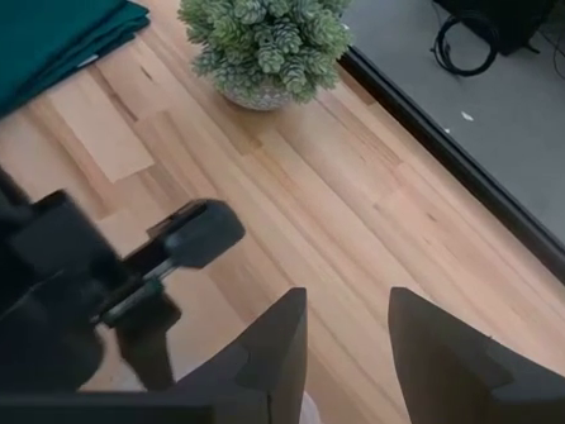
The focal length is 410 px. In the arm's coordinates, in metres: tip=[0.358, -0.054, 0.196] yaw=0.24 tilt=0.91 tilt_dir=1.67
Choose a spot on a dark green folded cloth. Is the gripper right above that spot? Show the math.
Dark green folded cloth: at (15, 37)
Spot straight below the gripper: (274, 409)
Offset right in the picture ~ -0.261 m
Offset up in the picture ~ 0.307 m
Picture right, in the arm's axes = (cos(yaw), sin(yaw)) = (cos(0.24), sin(0.24)) = (0.971, 0.238)
Picture up, in the arm's axes = (-sin(yaw), cos(yaw)) = (-0.238, 0.971)
Move = offset right * picture right + offset up * picture up = -0.261 * (0.971, 0.238) + 0.307 * (-0.238, 0.971) = (-0.326, 0.236) m
Target = tip + move = (0.358, -0.054) + (-0.326, 0.236) = (0.032, 0.182) m
Distance to move = sqrt((-0.326)**2 + 0.236**2) = 0.402 m
Lined up (within 0.02 m)? 0.402 >= 0.02, so no
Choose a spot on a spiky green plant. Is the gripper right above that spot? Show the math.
Spiky green plant: at (267, 46)
Spot straight below the gripper: (274, 409)
Offset right in the picture ~ -0.030 m
Offset up in the picture ~ 0.249 m
Picture right, in the arm's axes = (cos(yaw), sin(yaw)) = (cos(0.24), sin(0.24)) = (0.971, 0.238)
Picture up, in the arm's axes = (-sin(yaw), cos(yaw)) = (-0.238, 0.971)
Move = offset right * picture right + offset up * picture up = -0.030 * (0.971, 0.238) + 0.249 * (-0.238, 0.971) = (-0.088, 0.235) m
Target = tip + move = (0.358, -0.054) + (-0.088, 0.235) = (0.270, 0.181) m
Distance to move = sqrt((-0.088)**2 + 0.235**2) = 0.251 m
Lined up (within 0.02 m)? 0.251 >= 0.02, so no
